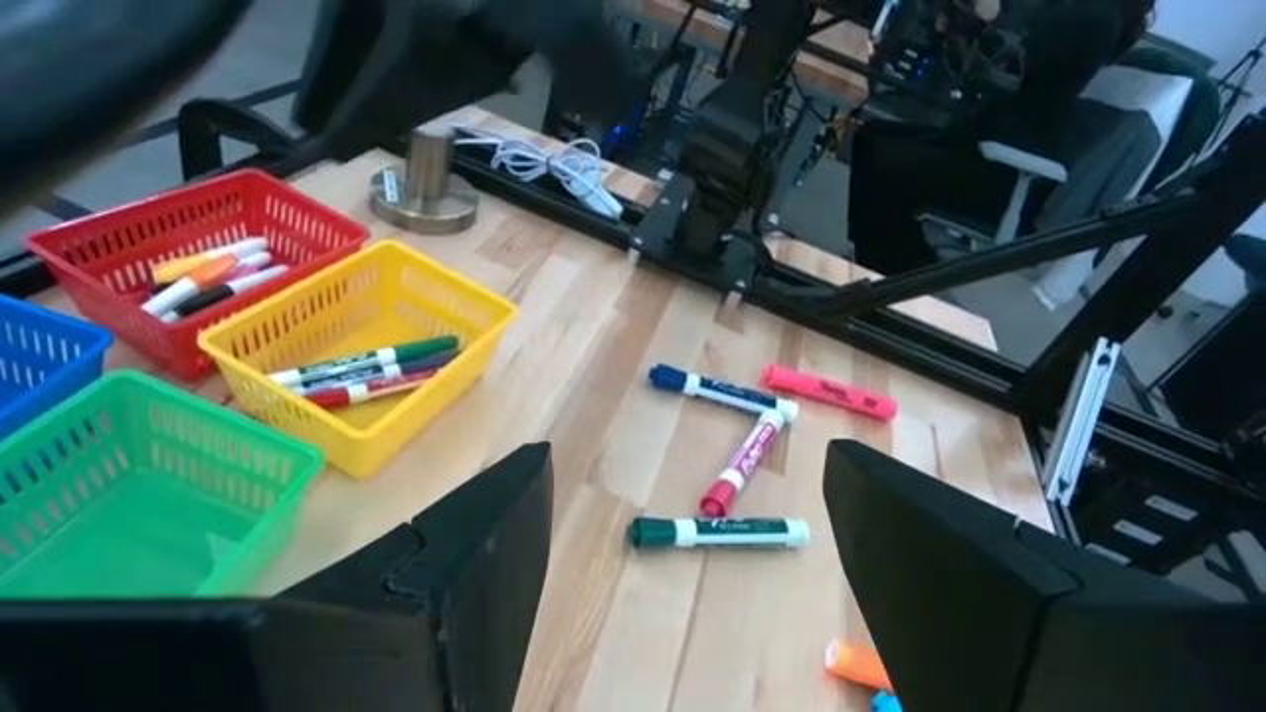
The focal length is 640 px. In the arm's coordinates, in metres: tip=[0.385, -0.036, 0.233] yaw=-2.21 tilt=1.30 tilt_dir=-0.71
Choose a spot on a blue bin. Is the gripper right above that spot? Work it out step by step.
Blue bin: at (54, 345)
Going straight down, the gripper lands: below the image
Offset right in the image ~ -0.271 m
Offset up in the image ~ 0.189 m
Image right, in the arm's axes = (cos(yaw), sin(yaw)) = (cos(-2.21), sin(-2.21)) = (-0.597, -0.803)
Image up, in the arm's axes = (-sin(yaw), cos(yaw)) = (0.803, -0.597)
Move = offset right * image right + offset up * image up = -0.271 * (-0.597, -0.803) + 0.189 * (0.803, -0.597) = (0.314, 0.105) m
New position = tip + move = (0.385, -0.036) + (0.314, 0.105) = (0.699, 0.069) m
Length of the move = sqrt(0.314**2 + 0.105**2) = 0.331 m
Lined up (within 0.02 m)? 0.331 >= 0.02, so no
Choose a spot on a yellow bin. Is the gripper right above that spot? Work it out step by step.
Yellow bin: at (384, 299)
Going straight down, the gripper lands: below the image
Offset right in the image ~ -0.146 m
Offset up in the image ~ 0.321 m
Image right, in the arm's axes = (cos(yaw), sin(yaw)) = (cos(-2.21), sin(-2.21)) = (-0.597, -0.803)
Image up, in the arm's axes = (-sin(yaw), cos(yaw)) = (0.803, -0.597)
Move = offset right * image right + offset up * image up = -0.146 * (-0.597, -0.803) + 0.321 * (0.803, -0.597) = (0.345, -0.074) m
New position = tip + move = (0.385, -0.036) + (0.345, -0.074) = (0.730, -0.110) m
Length of the move = sqrt(0.345**2 + (-0.074)**2) = 0.353 m
Lined up (within 0.02 m)? 0.353 >= 0.02, so no
